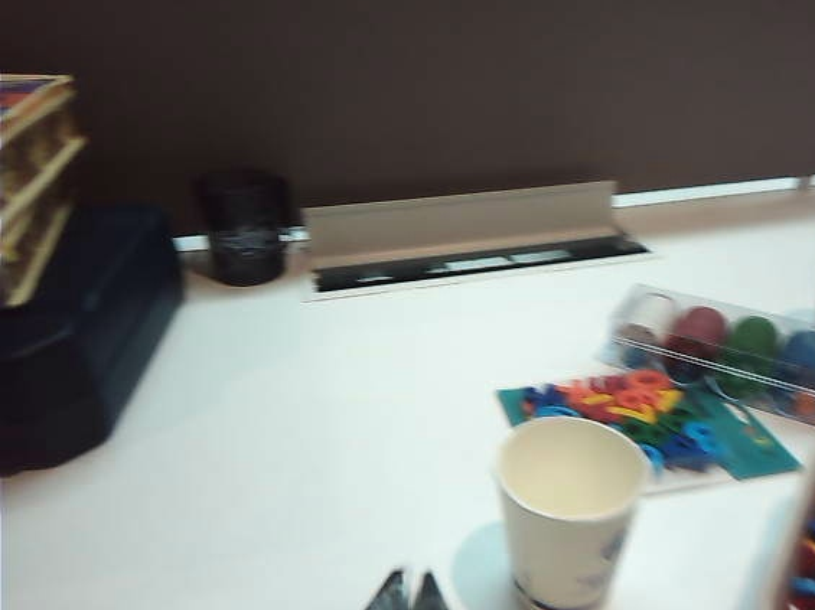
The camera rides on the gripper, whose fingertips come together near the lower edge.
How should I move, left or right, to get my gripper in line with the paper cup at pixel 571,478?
Right
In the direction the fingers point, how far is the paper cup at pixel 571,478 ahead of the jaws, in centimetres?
About 21.1 centimetres
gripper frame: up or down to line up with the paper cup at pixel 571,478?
Down
